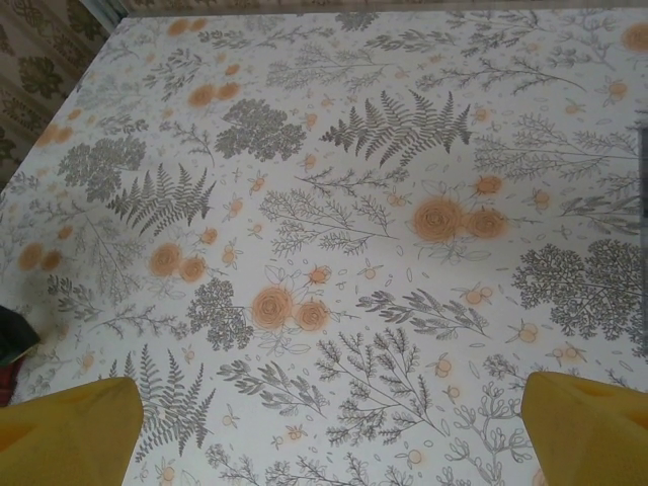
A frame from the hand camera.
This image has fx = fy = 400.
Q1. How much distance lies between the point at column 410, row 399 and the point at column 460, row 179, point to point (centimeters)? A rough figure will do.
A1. 20 cm.

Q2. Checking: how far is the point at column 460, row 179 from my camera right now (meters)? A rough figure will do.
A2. 0.37 m.

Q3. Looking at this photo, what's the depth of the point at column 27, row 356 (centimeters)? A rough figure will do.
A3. 44 cm.

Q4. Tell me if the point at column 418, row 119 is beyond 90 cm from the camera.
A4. No.

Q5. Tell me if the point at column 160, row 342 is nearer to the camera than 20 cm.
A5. No.

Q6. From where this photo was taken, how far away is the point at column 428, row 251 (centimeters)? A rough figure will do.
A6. 35 cm.

